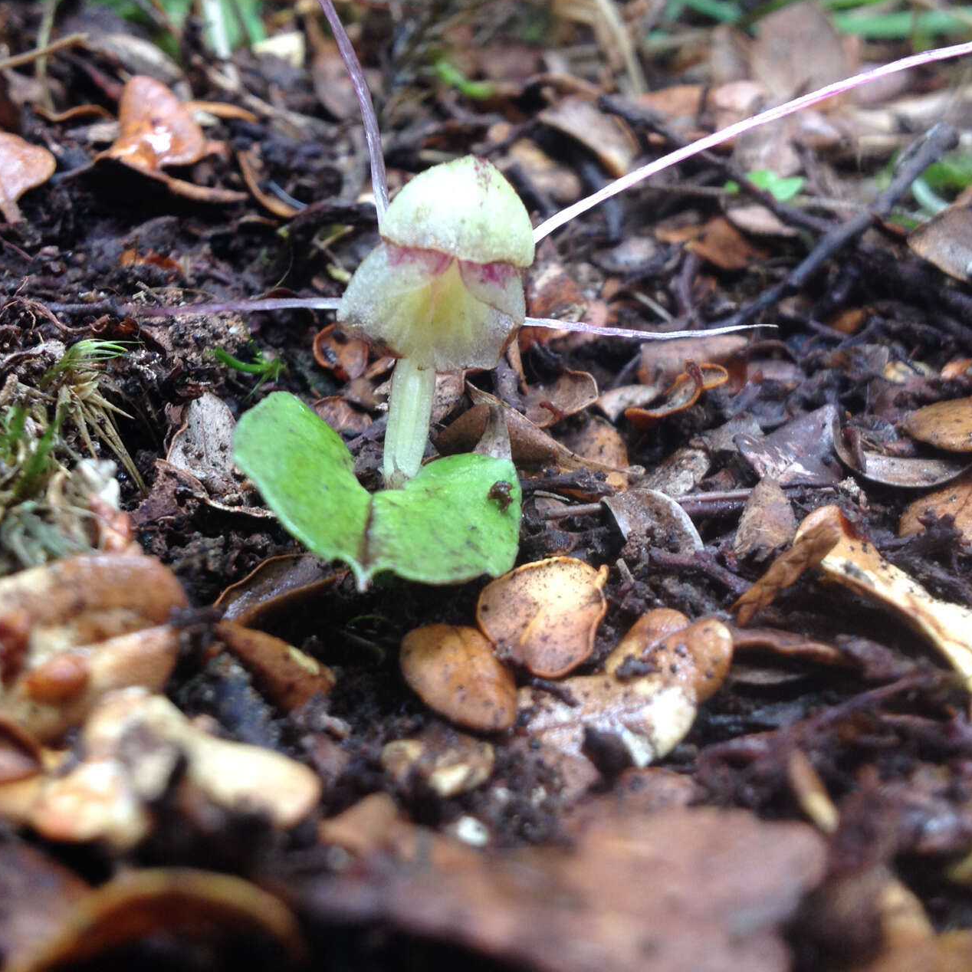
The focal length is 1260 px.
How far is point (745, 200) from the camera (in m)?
0.128
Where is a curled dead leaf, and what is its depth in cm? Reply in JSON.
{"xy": [148, 770], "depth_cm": 6.6}
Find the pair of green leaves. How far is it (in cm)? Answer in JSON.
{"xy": [386, 520], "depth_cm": 8.2}
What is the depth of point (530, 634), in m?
0.085
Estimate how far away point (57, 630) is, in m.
0.072
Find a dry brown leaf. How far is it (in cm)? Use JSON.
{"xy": [897, 594], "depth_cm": 8.4}
